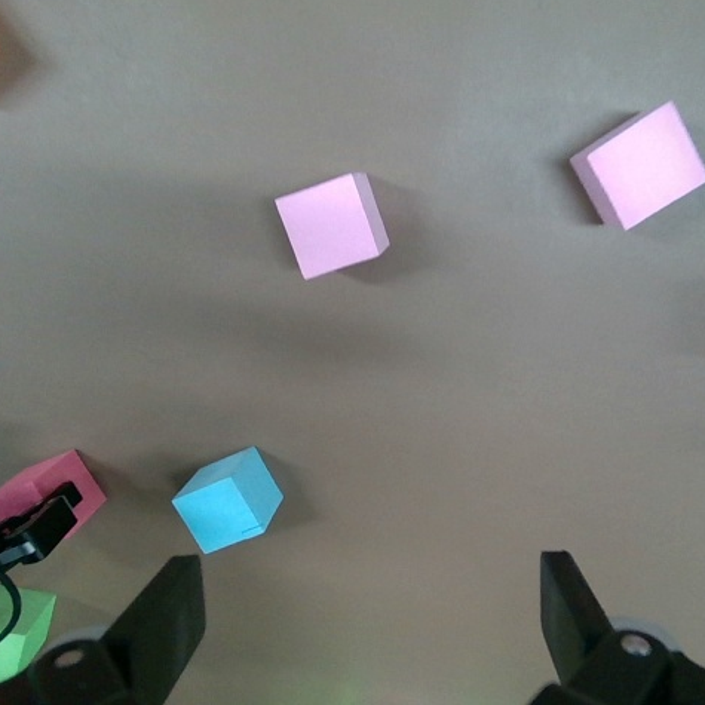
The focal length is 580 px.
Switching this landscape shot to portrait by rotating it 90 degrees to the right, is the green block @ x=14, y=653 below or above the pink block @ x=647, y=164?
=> above
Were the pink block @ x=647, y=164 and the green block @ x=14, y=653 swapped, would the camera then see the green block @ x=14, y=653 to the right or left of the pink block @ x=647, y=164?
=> right
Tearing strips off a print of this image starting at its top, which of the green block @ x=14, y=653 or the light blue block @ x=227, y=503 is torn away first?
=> the light blue block
